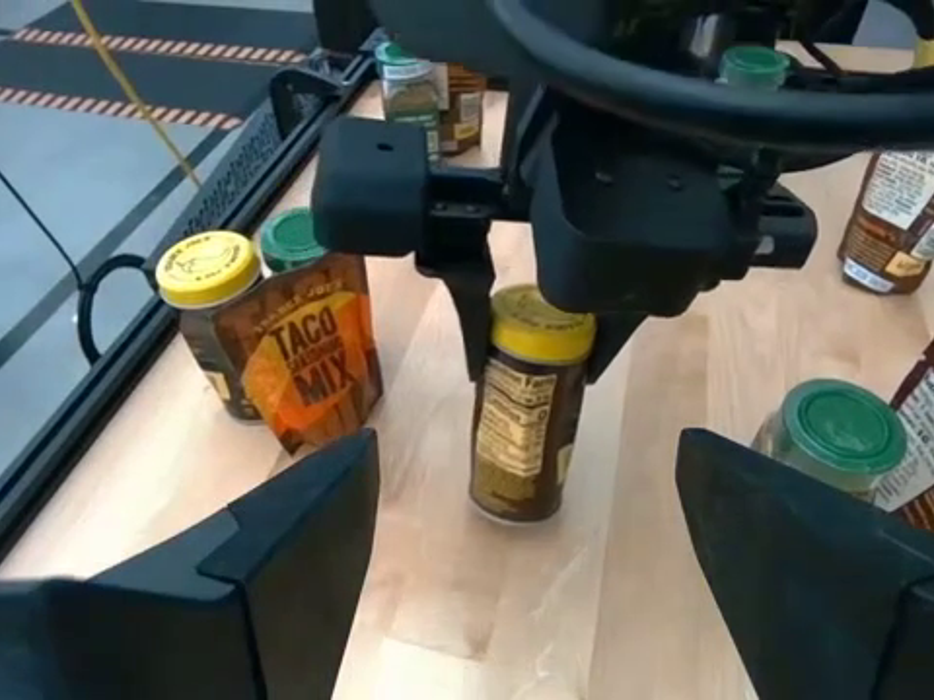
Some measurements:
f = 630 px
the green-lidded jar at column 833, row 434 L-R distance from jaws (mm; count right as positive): 126
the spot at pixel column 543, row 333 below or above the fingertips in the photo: above
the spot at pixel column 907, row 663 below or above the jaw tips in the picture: below
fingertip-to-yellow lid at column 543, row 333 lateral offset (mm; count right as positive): 19
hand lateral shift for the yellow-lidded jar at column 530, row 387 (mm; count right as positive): 15
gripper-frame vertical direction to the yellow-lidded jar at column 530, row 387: down
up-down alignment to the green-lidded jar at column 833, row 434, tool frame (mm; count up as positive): -52
